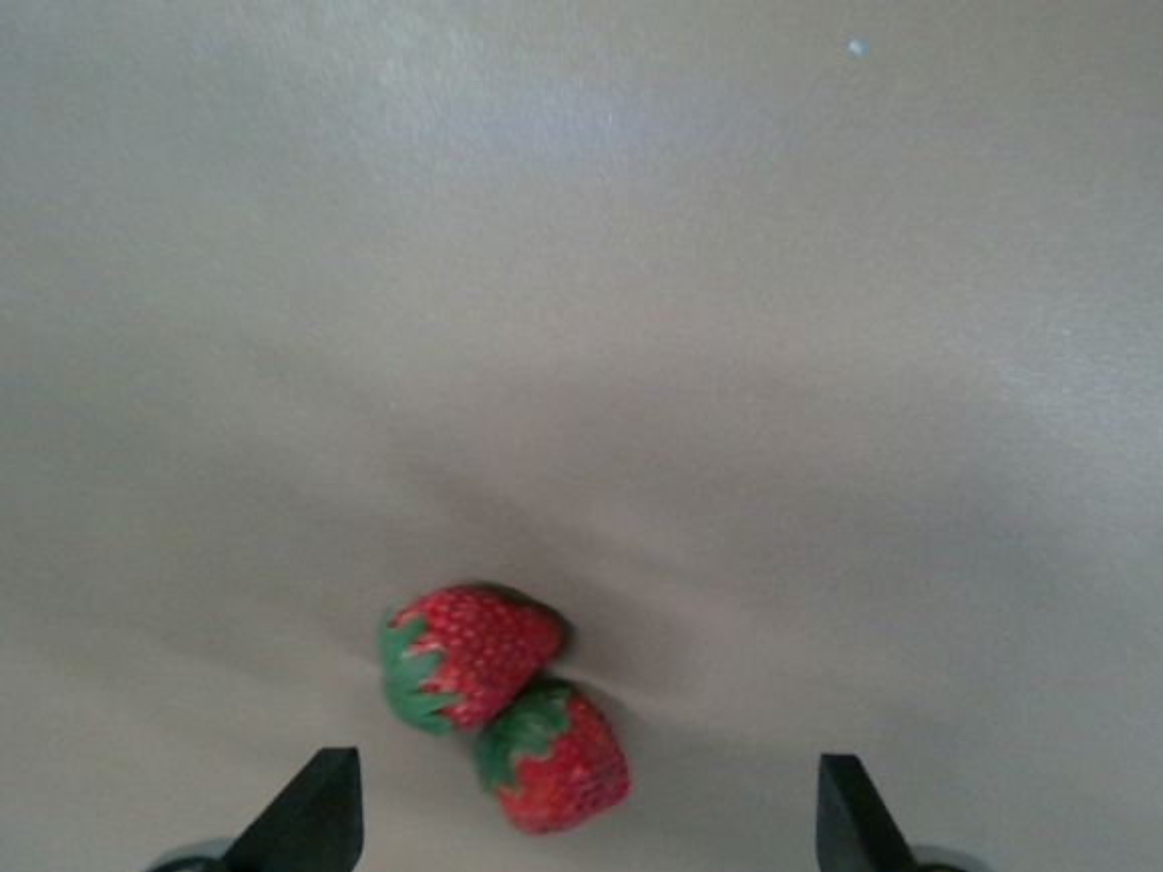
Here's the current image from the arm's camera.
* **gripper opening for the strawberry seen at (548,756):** 1 in
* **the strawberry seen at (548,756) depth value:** 7 in
